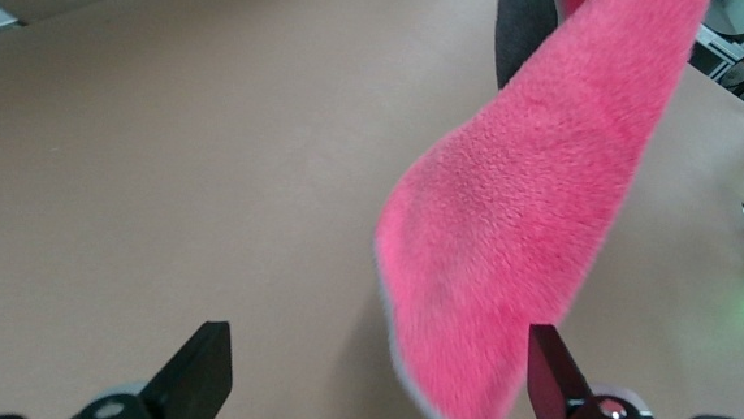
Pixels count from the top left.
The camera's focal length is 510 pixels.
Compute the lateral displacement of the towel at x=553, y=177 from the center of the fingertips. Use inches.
Maybe 2.9 in right.
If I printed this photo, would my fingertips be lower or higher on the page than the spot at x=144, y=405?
In the photo, the fingertips appear higher than the spot at x=144, y=405.
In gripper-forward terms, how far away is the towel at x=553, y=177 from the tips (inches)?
Close to 2.6 in.
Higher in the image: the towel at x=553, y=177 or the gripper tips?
The towel at x=553, y=177 is higher in the image.
